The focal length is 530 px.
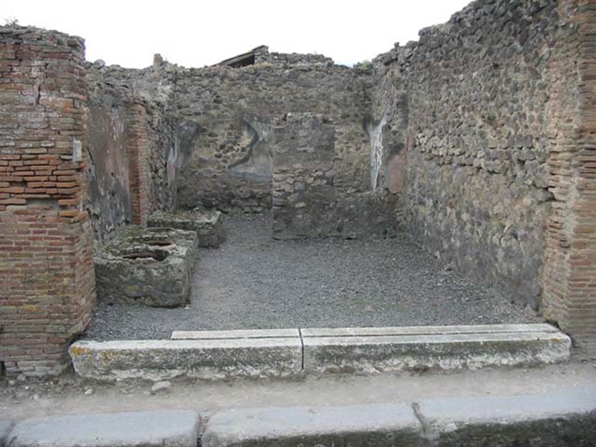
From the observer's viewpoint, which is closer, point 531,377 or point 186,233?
point 531,377

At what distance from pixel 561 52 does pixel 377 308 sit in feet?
9.60

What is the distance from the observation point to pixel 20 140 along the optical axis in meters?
3.97

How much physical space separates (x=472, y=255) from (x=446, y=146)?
1.59 metres

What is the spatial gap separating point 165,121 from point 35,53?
21.4 feet

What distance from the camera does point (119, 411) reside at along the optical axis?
3785 millimetres

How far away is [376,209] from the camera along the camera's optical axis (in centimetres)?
891

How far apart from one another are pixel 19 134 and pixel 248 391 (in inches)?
101

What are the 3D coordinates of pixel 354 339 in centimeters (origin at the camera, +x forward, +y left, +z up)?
(439, -47, -95)

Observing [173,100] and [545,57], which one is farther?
[173,100]

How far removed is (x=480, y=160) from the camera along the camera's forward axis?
240 inches

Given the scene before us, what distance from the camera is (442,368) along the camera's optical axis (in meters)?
4.32

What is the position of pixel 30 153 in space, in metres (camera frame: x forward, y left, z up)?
(3.99, 2.00, 0.52)

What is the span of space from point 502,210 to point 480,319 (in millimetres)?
1212

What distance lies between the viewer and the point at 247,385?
4.14m

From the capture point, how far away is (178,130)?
11398 mm

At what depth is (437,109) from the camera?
293 inches

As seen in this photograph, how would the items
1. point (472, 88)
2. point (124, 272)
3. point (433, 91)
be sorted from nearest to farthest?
point (124, 272)
point (472, 88)
point (433, 91)

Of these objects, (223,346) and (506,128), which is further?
(506,128)

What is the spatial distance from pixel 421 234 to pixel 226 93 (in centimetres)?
556

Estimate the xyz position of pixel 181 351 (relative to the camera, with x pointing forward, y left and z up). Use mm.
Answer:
(4156, 907, -998)

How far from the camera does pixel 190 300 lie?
5699 millimetres

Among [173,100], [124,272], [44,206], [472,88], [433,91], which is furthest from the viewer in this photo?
[173,100]
